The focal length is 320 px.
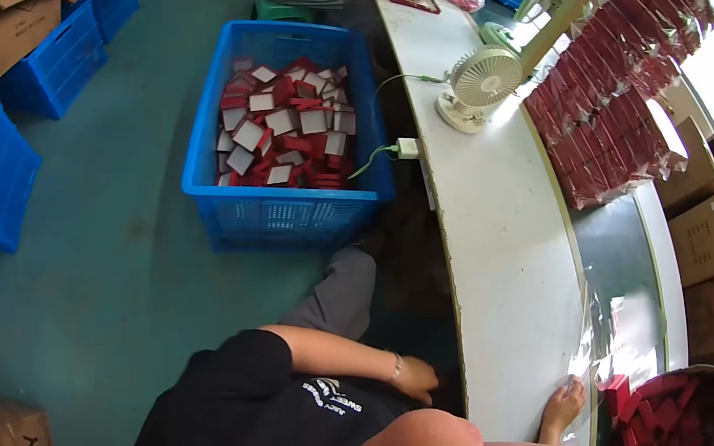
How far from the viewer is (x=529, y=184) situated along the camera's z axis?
0.72 metres

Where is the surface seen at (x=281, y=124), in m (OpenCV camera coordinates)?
(-0.273, -0.363, 1.096)

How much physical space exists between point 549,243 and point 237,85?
1.17m

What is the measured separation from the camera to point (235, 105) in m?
1.05

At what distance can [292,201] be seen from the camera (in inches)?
34.47

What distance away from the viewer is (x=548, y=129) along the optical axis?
80.1 cm

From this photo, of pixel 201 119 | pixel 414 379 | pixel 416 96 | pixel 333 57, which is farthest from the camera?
pixel 333 57

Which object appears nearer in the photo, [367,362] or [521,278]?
[367,362]

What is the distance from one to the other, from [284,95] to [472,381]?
3.498ft

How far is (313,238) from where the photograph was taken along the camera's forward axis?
1112mm

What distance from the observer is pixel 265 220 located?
0.97m

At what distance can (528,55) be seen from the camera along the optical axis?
0.81 m

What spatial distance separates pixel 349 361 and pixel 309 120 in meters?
0.89

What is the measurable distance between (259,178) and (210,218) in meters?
0.23

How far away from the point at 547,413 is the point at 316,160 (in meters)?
1.06

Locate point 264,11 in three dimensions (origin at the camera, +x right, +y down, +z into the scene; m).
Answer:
(-0.428, -1.033, 1.233)

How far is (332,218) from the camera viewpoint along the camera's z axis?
0.99 m

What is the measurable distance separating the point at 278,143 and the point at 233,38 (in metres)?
0.54

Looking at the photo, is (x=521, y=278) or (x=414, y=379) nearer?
(x=414, y=379)

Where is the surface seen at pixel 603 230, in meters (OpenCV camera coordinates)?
(0.777, 0.009, 0.770)

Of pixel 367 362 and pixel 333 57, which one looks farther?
pixel 333 57

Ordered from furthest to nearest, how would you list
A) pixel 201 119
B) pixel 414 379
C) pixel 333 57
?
1. pixel 333 57
2. pixel 201 119
3. pixel 414 379

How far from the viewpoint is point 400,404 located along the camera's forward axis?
51.0 centimetres
